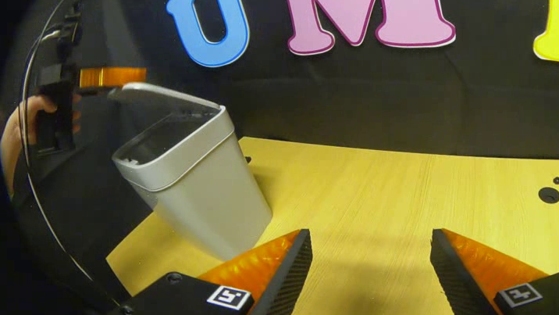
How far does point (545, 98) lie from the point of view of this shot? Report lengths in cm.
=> Approximately 26.6 cm.
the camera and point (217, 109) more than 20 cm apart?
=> yes
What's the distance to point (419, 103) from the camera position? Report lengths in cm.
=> Roughly 46.6 cm.
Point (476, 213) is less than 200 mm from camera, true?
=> no
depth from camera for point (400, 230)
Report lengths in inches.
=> I'd say 16.5 in.
